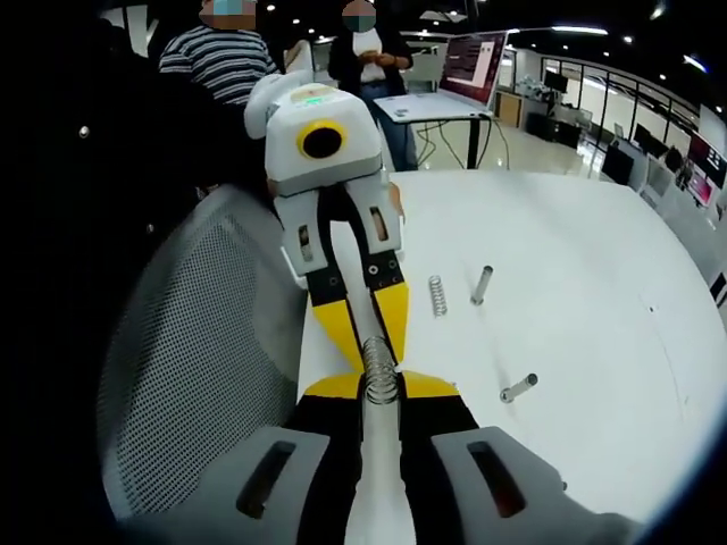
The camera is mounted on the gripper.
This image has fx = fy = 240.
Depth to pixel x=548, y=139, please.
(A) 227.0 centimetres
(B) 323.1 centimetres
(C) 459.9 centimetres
B
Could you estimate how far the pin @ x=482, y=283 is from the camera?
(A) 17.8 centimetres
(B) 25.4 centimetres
B
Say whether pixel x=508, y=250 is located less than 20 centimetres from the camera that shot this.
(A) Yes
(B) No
B
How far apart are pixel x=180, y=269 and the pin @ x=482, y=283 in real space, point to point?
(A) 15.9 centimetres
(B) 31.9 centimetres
B
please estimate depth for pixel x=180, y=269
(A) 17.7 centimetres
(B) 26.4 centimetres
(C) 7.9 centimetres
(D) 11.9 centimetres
A
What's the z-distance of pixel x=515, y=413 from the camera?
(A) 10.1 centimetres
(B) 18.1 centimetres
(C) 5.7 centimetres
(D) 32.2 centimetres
B
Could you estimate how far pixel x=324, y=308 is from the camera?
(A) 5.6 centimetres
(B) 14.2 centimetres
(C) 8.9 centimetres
B
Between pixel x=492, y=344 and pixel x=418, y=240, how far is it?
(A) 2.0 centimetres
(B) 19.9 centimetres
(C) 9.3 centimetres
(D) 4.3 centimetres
B
